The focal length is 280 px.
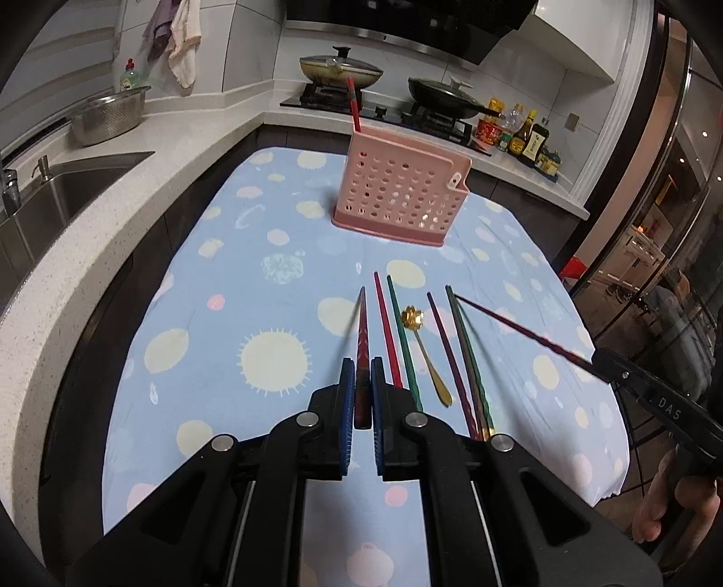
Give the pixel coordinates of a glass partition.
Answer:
(655, 225)

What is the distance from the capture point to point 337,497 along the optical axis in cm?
17.1

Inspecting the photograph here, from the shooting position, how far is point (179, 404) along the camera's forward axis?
0.599 ft

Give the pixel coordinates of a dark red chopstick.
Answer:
(361,347)

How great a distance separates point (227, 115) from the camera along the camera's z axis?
1.853ft

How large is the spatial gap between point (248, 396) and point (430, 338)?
0.199m

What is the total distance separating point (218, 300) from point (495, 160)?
3.246ft

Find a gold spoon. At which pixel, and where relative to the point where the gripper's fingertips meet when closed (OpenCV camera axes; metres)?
[422, 347], offset (0.065, 0.024, 0.160)

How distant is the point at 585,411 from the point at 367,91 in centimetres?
139.6

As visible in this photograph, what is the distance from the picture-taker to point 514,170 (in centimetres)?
82.7

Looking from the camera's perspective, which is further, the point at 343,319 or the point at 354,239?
the point at 354,239

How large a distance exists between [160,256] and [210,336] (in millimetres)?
221

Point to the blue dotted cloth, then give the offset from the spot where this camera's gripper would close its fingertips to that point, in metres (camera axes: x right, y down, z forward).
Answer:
(226, 316), offset (-0.134, -0.012, 0.121)

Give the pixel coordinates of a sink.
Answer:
[68,189]

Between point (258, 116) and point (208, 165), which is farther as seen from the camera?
point (258, 116)

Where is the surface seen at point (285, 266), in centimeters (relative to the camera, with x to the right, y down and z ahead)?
(-9.0, -3.2, 31.9)

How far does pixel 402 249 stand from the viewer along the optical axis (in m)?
0.402

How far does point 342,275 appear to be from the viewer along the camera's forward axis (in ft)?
1.099

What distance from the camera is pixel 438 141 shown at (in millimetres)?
767

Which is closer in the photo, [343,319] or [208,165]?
[343,319]

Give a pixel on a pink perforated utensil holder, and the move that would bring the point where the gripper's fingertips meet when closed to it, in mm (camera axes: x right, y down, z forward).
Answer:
(400, 194), offset (53, -171, 235)

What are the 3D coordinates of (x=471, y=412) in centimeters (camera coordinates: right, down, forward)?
(11.0, 12.0, 24.7)

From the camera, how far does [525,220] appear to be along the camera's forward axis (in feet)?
3.096
